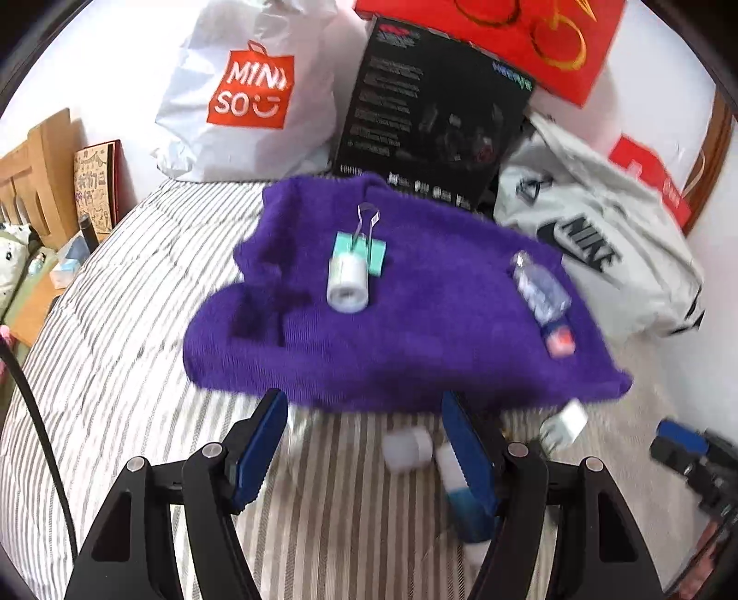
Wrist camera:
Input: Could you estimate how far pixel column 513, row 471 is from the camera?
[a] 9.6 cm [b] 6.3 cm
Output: b
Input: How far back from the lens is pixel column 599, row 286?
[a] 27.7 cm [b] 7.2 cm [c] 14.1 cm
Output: a
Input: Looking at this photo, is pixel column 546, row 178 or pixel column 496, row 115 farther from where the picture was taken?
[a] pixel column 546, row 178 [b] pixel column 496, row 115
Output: a
